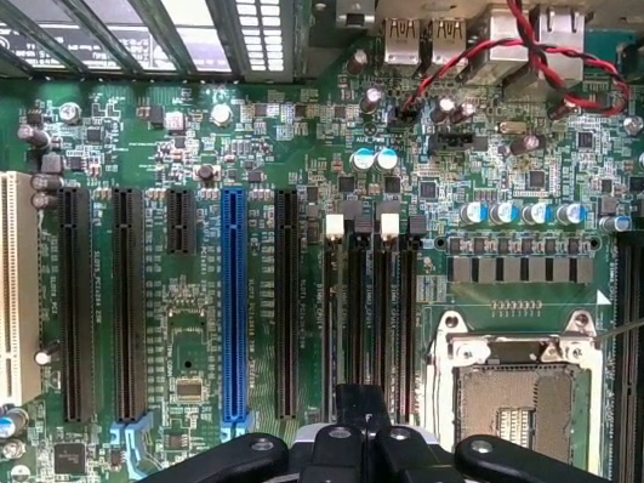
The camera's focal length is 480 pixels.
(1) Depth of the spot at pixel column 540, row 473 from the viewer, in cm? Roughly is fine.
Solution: It's 9 cm away.
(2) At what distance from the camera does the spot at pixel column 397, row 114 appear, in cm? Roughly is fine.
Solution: It's about 18 cm away.
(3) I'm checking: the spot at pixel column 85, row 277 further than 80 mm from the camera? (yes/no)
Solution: Yes.
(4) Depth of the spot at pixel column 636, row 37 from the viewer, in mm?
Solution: I'd say 191 mm.
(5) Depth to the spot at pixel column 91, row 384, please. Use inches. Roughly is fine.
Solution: It's 7 in away.
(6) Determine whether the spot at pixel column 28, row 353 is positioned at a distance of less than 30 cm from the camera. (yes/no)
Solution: Yes.
